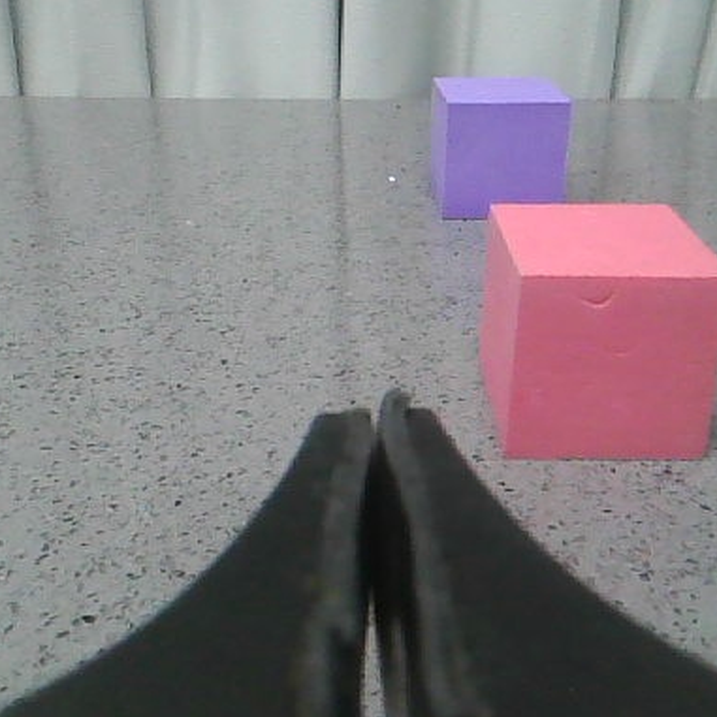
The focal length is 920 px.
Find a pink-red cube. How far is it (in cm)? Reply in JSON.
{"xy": [606, 298], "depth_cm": 25.7}
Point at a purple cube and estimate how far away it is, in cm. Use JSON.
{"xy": [503, 128], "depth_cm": 44.7}
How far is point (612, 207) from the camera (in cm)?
30.6
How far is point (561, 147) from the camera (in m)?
0.454
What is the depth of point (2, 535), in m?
0.243
